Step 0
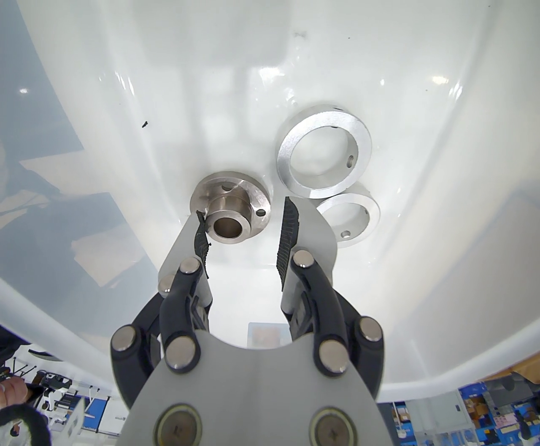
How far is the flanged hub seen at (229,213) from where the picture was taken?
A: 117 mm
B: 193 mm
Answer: A
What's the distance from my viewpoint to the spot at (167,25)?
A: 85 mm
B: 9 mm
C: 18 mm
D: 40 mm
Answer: A
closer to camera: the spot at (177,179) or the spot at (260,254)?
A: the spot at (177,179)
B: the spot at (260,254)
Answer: A
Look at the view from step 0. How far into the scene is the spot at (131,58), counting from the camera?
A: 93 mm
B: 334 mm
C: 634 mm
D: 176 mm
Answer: A
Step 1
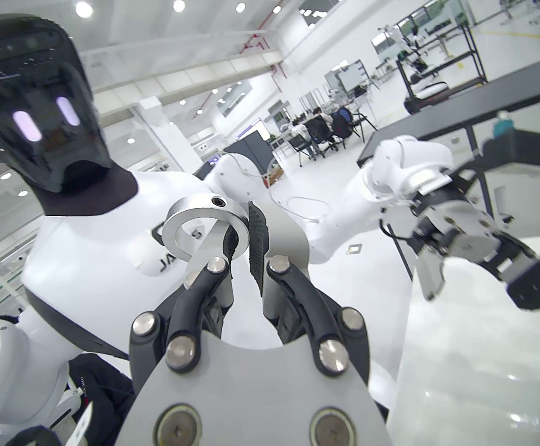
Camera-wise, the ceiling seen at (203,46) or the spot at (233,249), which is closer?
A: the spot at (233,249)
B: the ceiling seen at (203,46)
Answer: A
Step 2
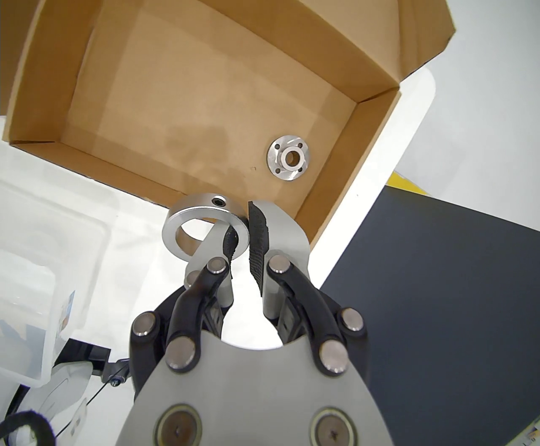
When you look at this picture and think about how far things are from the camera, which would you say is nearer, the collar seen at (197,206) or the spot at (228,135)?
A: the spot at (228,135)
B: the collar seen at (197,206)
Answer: B
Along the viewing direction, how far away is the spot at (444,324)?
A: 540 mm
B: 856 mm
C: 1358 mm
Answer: A
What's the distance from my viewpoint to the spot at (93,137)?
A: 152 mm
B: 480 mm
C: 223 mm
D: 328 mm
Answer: C
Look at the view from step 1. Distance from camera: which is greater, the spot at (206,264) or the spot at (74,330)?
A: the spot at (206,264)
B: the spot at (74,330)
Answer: B
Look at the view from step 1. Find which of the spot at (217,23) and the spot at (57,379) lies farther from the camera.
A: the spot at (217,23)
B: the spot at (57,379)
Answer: A
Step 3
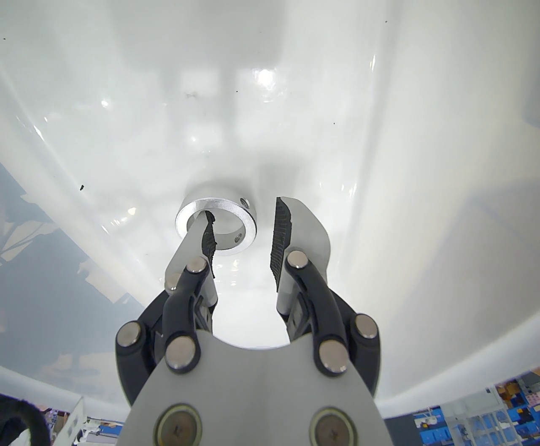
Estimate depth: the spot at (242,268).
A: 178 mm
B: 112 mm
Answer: A
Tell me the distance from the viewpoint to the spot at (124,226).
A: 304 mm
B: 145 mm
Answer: B
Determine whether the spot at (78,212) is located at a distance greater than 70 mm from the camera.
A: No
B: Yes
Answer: B
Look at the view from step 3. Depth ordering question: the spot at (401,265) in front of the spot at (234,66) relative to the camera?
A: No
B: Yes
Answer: A
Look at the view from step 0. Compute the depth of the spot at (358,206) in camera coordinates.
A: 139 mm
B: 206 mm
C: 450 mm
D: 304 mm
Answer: A
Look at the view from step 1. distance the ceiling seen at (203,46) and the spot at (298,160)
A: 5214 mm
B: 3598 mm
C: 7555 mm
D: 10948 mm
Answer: B
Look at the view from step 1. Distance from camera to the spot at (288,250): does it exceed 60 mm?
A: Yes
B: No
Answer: A
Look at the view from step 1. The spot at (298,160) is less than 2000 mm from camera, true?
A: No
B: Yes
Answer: A
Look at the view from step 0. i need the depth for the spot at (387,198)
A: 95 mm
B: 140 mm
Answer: B
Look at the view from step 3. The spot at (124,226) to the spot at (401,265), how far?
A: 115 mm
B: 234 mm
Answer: B
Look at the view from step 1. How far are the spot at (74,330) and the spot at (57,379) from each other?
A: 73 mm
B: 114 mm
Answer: B
